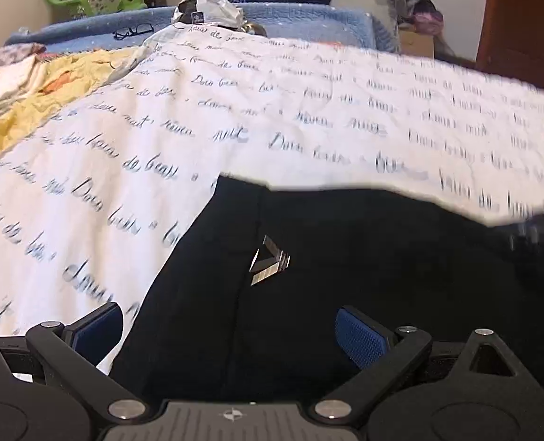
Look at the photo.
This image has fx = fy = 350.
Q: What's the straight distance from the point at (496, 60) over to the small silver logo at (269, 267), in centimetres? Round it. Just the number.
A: 236
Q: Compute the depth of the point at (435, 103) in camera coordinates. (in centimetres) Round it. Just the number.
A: 41
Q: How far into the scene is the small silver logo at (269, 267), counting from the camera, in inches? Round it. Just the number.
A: 9
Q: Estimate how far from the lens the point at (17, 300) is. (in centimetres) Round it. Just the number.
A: 21
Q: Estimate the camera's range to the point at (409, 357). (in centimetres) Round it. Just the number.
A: 8
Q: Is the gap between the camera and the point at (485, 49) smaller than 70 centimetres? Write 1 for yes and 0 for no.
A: 0
